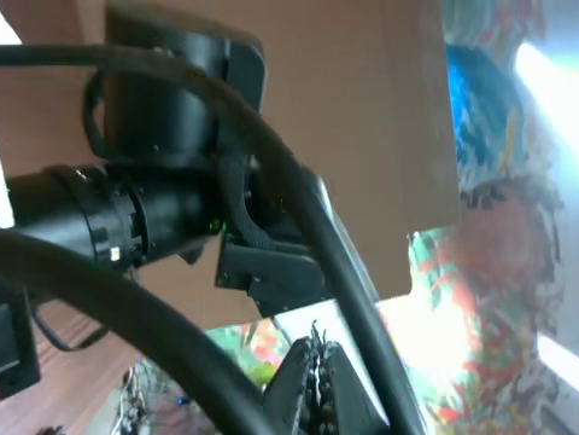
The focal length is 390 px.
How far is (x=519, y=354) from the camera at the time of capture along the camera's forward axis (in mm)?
2448

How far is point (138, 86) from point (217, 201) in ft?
0.222

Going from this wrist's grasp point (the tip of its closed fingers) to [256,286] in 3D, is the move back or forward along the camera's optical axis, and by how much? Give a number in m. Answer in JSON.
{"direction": "forward", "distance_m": 0.111}

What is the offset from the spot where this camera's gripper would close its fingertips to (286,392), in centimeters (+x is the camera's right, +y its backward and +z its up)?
(-0.7, 2.8, 0.4)

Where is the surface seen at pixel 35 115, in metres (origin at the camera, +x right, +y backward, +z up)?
(-0.408, -0.663, 0.165)

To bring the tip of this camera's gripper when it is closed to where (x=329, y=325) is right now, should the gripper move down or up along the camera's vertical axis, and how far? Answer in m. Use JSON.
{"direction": "down", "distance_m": 0.032}

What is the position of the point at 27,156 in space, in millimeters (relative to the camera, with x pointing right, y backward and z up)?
(-400, -629, 93)

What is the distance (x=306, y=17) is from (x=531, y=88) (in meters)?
1.737

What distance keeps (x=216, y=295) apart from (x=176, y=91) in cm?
83.0

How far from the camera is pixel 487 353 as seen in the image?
8.066ft

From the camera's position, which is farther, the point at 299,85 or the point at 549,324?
the point at 549,324

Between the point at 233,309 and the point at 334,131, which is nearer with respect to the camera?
the point at 334,131

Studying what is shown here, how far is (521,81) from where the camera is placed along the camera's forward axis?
2178 mm

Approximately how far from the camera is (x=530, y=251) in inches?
92.08

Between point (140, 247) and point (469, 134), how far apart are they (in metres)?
2.413

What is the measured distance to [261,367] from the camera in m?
2.459

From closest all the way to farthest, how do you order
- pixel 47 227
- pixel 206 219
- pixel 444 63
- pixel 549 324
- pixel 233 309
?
pixel 47 227, pixel 206 219, pixel 444 63, pixel 233 309, pixel 549 324

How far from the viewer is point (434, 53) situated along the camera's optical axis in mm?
829

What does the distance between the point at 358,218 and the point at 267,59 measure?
406mm

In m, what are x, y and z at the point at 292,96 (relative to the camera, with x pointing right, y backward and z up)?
(0.008, -0.871, 0.269)

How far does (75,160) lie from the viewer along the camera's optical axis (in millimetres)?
762

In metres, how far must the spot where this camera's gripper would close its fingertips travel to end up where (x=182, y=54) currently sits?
0.127

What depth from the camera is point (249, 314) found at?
0.963 m

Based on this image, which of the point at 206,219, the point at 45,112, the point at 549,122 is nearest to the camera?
the point at 206,219

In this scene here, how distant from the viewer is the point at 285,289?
0.207m

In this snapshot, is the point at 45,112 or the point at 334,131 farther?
the point at 334,131

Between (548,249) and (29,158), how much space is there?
8.733 ft
